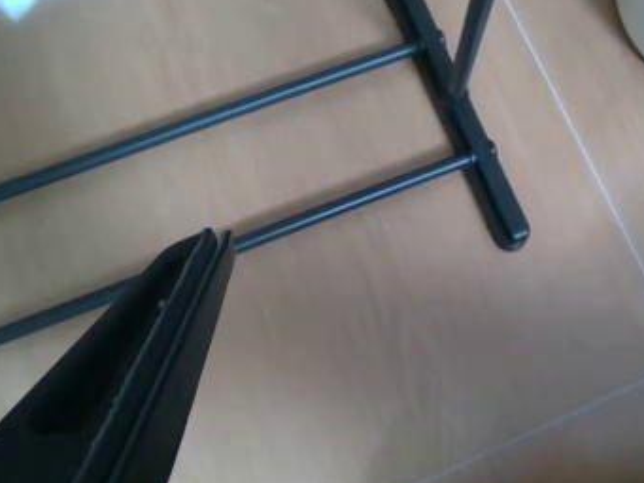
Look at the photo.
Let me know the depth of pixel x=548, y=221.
Looks like 0.757 metres.
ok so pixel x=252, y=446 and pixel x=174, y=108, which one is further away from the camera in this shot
Pixel x=174, y=108 is further.
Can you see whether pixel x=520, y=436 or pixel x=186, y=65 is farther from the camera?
That's pixel x=186, y=65.
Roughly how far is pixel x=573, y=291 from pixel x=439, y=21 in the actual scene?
About 0.407 metres.
